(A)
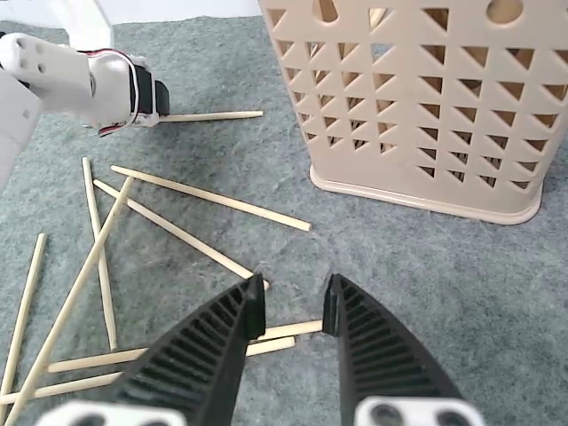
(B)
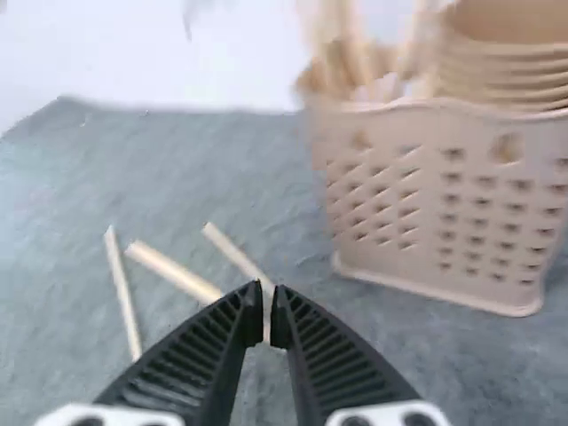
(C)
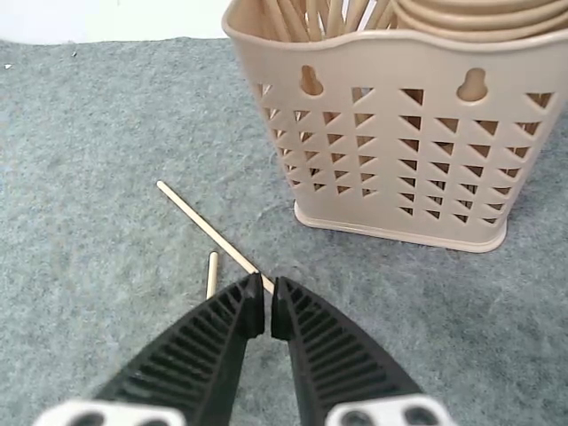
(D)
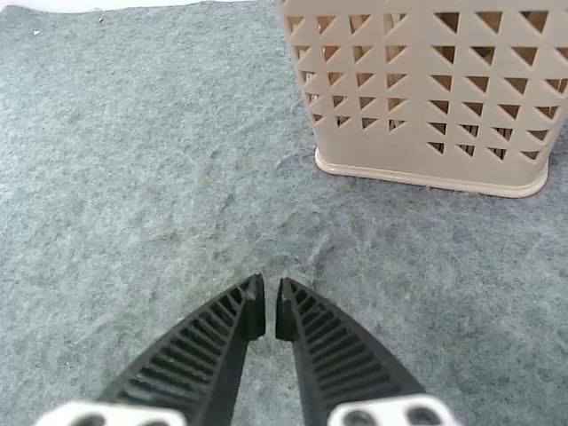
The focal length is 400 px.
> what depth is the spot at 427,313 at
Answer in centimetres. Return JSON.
{"estimate_cm": 21.4}
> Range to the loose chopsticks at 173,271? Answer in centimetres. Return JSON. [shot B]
{"estimate_cm": 35.3}
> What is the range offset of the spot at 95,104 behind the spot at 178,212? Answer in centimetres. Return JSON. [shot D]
{"estimate_cm": 11.2}
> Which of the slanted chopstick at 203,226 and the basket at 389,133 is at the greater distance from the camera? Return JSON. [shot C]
{"estimate": "slanted chopstick"}
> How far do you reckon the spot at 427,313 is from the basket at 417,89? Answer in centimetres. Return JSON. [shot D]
{"estimate_cm": 11.6}
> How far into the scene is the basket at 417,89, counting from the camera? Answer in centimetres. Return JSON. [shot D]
{"estimate_cm": 20.1}
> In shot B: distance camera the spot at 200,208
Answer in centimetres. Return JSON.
{"estimate_cm": 40.8}
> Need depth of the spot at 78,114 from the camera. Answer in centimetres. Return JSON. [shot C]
{"estimate_cm": 44.4}
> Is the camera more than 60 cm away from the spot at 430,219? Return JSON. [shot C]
{"estimate": false}
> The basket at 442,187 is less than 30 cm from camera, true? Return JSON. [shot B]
{"estimate": true}
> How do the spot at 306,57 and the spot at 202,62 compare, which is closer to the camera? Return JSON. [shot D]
{"estimate": "spot at 306,57"}
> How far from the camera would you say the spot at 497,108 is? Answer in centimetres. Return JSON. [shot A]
{"estimate_cm": 17.6}
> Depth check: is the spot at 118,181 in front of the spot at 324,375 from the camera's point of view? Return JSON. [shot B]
{"estimate": false}
